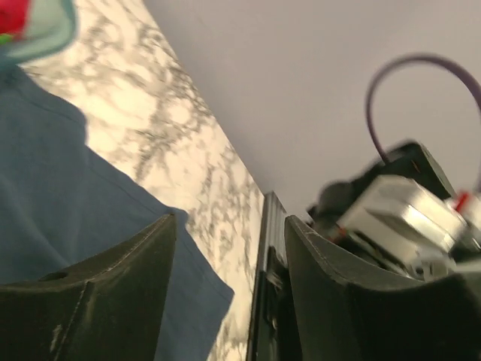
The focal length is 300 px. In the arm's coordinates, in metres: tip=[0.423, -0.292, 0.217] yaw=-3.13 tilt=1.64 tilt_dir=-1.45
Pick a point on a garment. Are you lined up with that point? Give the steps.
Garment: pixel (69, 206)
Spot straight below the gripper: (19, 310)
Offset right in the image ≈ -0.010 m (as if seen from straight overhead; perspective puts the point's pixel right of the landing spot)
Offset up in the image ≈ 0.094 m
Image right, in the arm's axes = (cos(yaw), sin(yaw)) = (cos(-3.13), sin(-3.13)) = (-1.000, -0.012)
Image up, in the arm's axes = (-sin(yaw), cos(yaw)) = (0.012, -1.000)
Move = offset right × image right + offset up × image up = -0.010 × (-1.000, -0.012) + 0.094 × (0.012, -1.000) = (0.011, -0.094) m
Goal = tip + move = (0.423, -0.292) + (0.011, -0.094) = (0.434, -0.386) m
Length of the move = √(0.011² + (-0.094)²) = 0.095 m
Lined up (within 0.02 m)? 0.095 ≥ 0.02, so no
